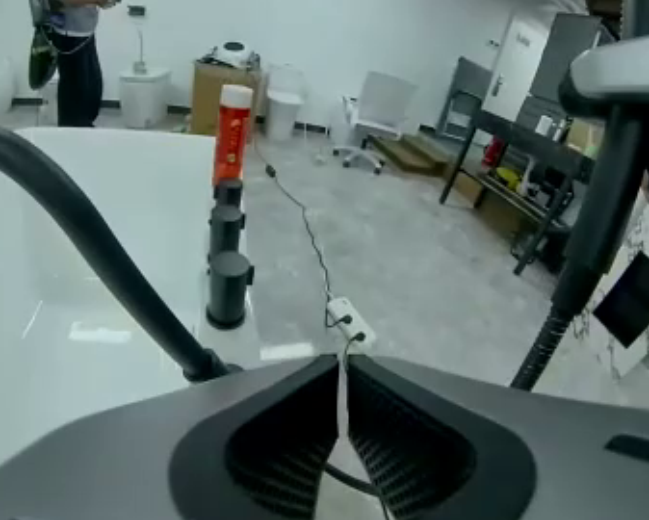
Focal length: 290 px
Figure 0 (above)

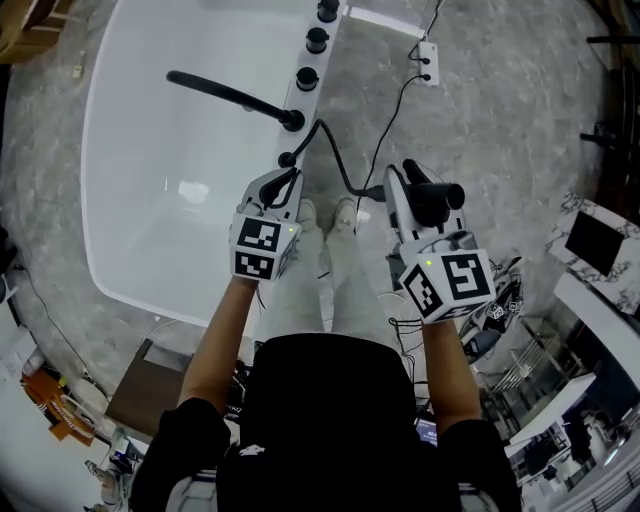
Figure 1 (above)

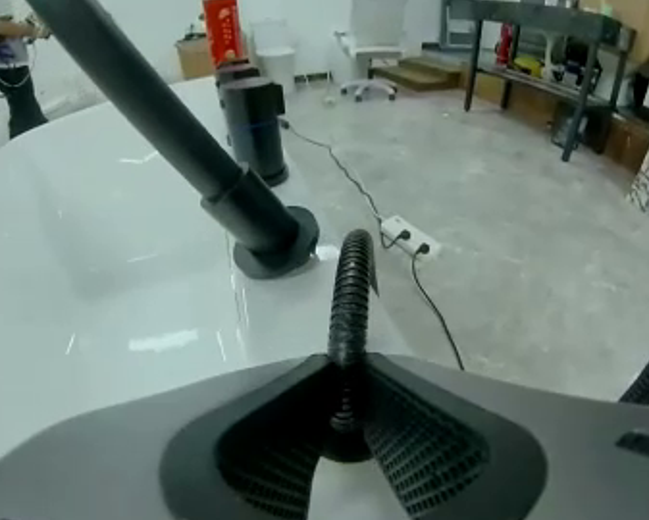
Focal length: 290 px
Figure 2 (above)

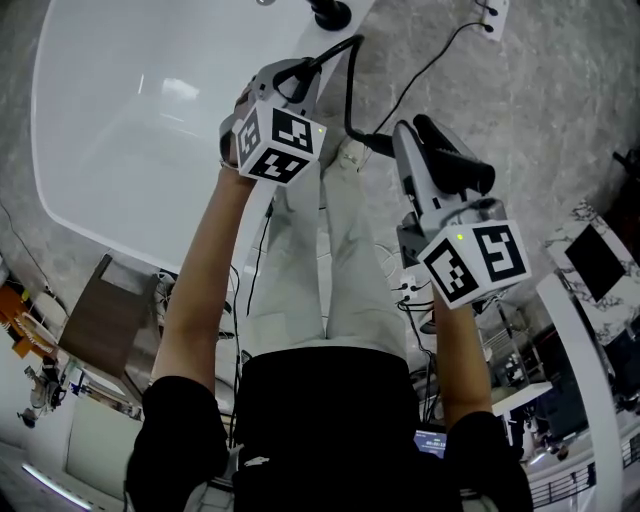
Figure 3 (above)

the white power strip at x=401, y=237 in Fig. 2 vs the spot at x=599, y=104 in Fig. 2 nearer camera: white power strip at x=401, y=237 in Fig. 2
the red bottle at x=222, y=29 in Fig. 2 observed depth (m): 0.37
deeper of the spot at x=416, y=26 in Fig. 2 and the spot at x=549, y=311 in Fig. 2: spot at x=416, y=26 in Fig. 2
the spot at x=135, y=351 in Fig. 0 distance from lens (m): 0.74
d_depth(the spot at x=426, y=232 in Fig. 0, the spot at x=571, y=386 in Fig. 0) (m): 0.86
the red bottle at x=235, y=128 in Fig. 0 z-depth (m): 0.50
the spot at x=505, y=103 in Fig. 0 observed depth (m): 3.65
